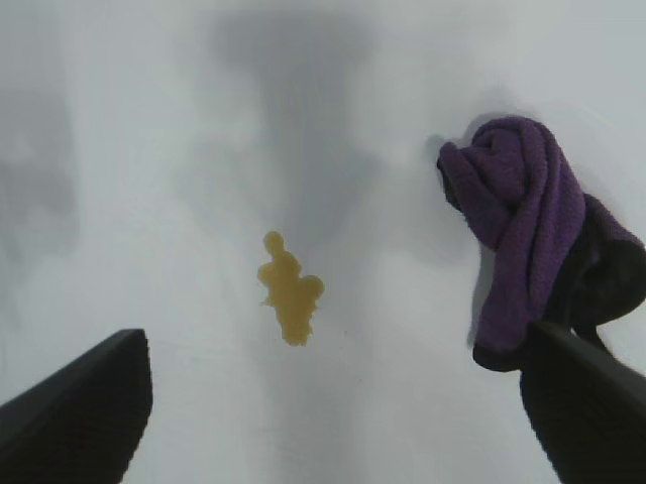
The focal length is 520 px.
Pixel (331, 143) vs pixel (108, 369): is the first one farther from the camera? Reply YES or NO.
YES
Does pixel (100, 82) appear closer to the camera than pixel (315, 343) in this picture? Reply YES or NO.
NO
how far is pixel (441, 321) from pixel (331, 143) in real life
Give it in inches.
around 4.8 in
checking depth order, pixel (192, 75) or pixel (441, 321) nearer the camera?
pixel (441, 321)
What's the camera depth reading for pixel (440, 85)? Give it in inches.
around 11.2 in
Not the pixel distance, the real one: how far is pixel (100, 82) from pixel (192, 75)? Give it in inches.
around 3.3 in
